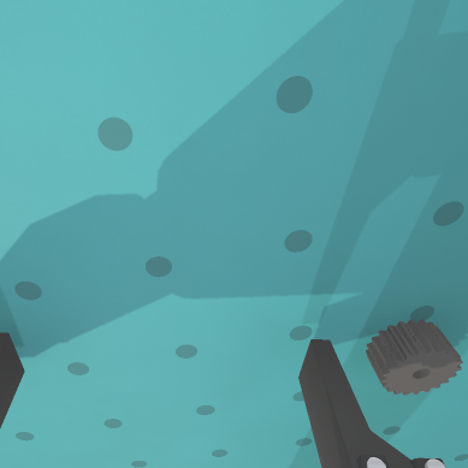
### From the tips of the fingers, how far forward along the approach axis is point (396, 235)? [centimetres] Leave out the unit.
1.3

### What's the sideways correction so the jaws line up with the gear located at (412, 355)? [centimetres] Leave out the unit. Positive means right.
9.1

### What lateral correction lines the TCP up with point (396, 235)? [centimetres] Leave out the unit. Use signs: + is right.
7.7

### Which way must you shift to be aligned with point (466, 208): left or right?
right

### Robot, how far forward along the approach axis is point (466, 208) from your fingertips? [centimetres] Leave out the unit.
1.4

